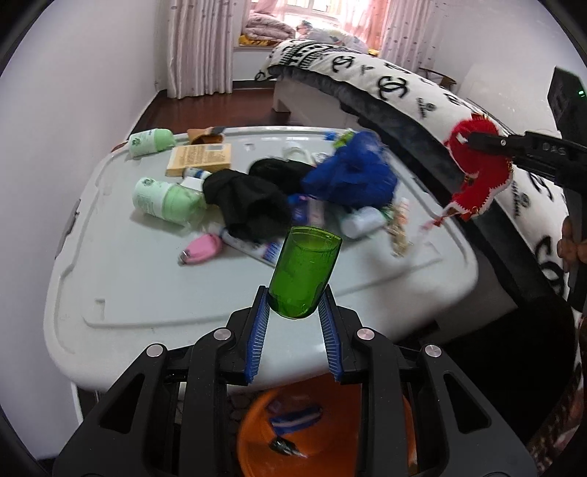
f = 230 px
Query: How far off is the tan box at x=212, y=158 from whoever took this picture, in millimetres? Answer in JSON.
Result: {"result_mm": 332}
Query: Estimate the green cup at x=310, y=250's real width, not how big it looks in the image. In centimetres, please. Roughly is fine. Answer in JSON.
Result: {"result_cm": 3}
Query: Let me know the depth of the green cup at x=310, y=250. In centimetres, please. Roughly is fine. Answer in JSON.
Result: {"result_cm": 10}
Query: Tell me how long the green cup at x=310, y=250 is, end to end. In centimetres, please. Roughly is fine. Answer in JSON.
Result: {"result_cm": 5}
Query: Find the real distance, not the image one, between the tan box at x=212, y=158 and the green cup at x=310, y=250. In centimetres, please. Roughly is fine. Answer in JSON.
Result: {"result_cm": 30}
